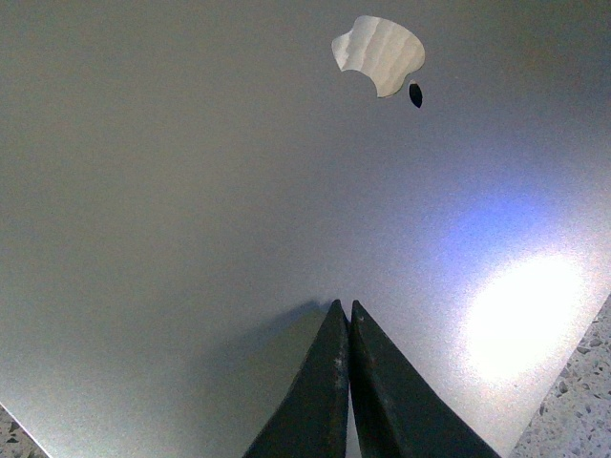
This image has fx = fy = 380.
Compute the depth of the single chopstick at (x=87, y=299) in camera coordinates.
There isn't a single chopstick in this view.
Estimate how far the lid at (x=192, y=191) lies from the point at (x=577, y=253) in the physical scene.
about 11.7 cm
